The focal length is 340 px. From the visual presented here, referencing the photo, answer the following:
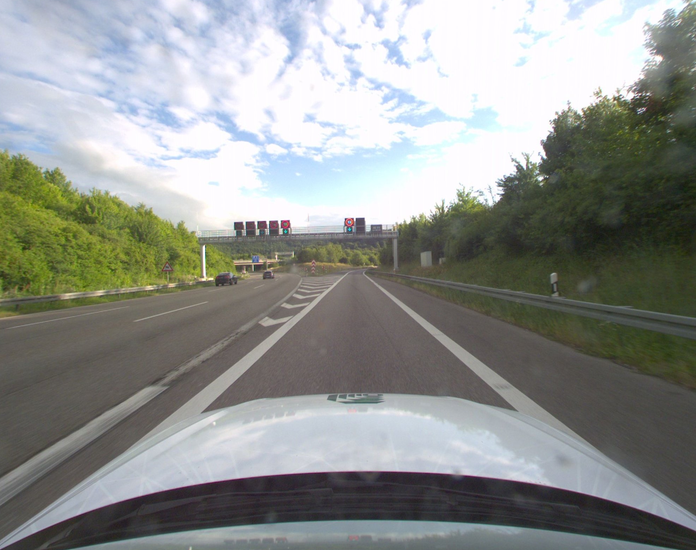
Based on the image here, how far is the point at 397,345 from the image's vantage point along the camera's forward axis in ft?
22.1

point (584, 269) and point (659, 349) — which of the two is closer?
point (659, 349)

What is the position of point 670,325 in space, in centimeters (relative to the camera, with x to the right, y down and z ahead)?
(487, 75, 514)

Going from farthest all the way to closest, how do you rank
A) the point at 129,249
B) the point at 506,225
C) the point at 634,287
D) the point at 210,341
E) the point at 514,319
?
1. the point at 129,249
2. the point at 506,225
3. the point at 634,287
4. the point at 514,319
5. the point at 210,341

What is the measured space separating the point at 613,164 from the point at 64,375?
1705 cm

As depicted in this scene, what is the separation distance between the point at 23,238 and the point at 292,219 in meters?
32.7

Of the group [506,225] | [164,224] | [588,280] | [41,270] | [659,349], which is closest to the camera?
[659,349]

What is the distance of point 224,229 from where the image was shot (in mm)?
52330

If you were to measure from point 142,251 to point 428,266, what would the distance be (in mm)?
31138

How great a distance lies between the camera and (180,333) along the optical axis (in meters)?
8.21

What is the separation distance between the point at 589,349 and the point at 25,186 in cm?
4863

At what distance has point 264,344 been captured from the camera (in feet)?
22.6

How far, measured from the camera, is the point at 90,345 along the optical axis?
7.08m

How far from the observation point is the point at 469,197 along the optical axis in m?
39.3

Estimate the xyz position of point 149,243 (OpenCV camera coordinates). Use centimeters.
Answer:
(-2347, -366, 4050)

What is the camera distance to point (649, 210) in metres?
11.3

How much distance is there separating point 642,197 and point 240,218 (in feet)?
158

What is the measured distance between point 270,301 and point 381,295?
610 cm

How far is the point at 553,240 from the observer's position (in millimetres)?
15878

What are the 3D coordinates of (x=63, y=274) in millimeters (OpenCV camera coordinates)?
(-20246, -38, 24456)

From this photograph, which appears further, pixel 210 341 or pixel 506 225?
pixel 506 225

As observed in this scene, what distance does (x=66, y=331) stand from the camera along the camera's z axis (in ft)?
29.8

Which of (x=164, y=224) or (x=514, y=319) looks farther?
(x=164, y=224)
